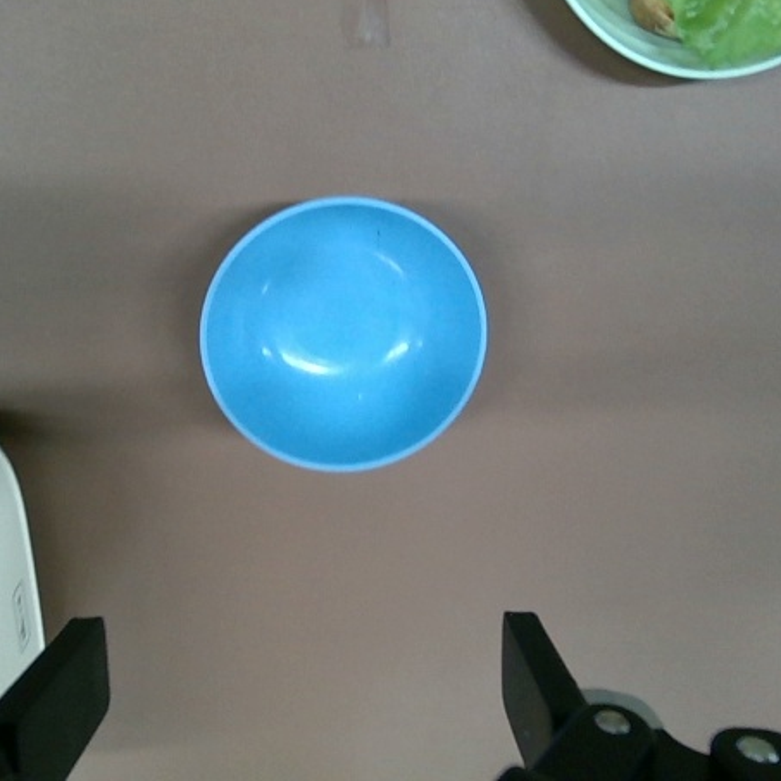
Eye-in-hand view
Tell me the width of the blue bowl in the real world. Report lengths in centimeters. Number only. 13.4
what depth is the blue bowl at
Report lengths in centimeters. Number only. 35.2
